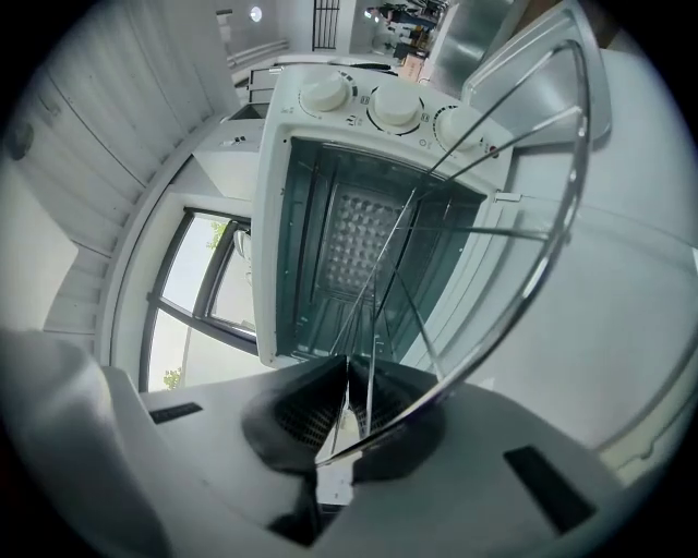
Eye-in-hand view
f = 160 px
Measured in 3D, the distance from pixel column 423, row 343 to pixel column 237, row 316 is 141 centimetres.
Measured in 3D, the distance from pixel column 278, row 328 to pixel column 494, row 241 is 30 centimetres.
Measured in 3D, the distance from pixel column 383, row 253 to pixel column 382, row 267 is 4 centimetres.
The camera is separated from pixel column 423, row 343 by 21 centimetres.
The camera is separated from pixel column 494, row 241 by 13 centimetres.
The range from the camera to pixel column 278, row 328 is 24 centimetres.
